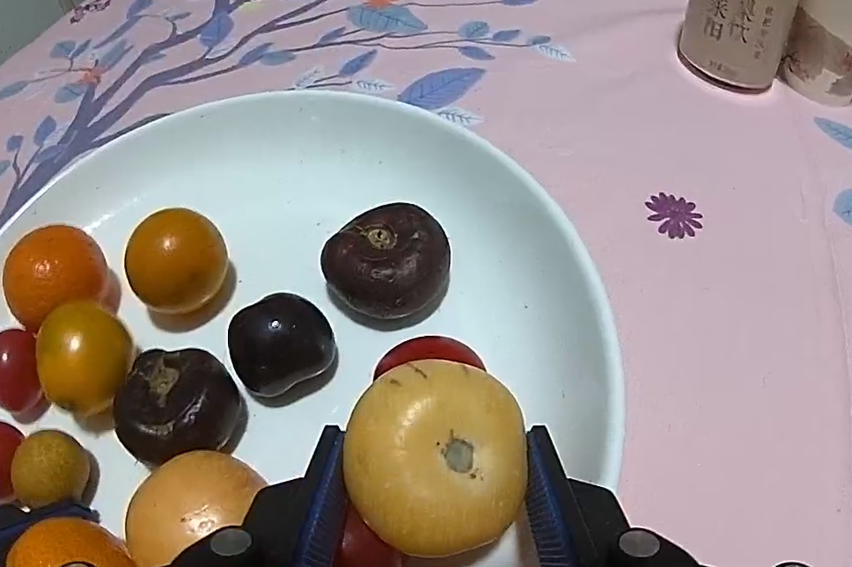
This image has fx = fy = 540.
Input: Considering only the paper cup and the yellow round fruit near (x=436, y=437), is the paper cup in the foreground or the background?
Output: The background.
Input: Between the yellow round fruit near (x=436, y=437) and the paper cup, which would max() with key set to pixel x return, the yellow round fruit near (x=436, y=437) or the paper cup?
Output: The paper cup.
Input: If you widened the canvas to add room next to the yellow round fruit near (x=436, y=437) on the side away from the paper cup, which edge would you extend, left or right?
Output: Left.
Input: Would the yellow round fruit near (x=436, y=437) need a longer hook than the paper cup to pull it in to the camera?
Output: No.
